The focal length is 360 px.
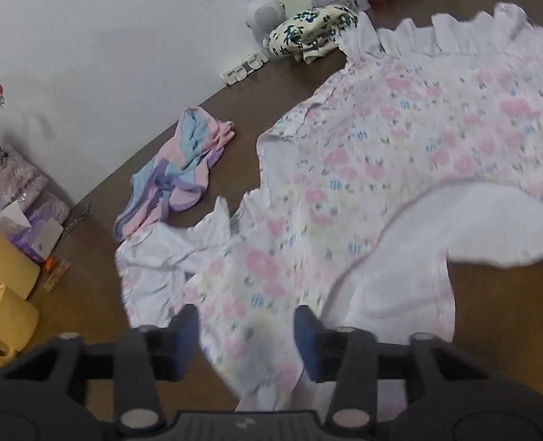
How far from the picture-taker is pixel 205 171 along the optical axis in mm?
463

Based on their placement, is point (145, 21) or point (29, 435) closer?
point (29, 435)

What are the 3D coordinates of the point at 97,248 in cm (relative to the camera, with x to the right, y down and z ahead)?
(-27.3, 4.4, 52.0)

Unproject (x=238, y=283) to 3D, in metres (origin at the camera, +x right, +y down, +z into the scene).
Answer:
(-0.024, 0.047, 0.267)

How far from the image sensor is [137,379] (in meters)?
0.072

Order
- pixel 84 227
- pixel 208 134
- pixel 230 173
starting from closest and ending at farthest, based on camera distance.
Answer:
pixel 230 173 → pixel 208 134 → pixel 84 227

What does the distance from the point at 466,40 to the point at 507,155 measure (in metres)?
0.214

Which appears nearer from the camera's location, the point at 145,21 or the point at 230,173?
the point at 230,173

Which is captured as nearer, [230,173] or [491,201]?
[491,201]

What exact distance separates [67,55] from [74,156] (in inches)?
9.80

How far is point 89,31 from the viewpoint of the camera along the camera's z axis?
0.629 metres

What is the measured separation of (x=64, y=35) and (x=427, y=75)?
72.4 cm

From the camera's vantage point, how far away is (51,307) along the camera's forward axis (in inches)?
18.67

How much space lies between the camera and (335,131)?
351 millimetres

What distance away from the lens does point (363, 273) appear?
225 millimetres

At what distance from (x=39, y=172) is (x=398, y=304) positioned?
848mm

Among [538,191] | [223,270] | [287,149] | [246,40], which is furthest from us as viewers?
[246,40]

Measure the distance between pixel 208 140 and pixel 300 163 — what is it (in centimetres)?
19.6

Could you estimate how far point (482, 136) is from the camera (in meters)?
0.246

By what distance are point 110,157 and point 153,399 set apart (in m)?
0.838

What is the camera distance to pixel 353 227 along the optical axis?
25.4 cm

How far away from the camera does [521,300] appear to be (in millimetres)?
160

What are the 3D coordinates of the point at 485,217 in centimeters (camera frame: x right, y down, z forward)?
(13.9, -0.2, 20.4)
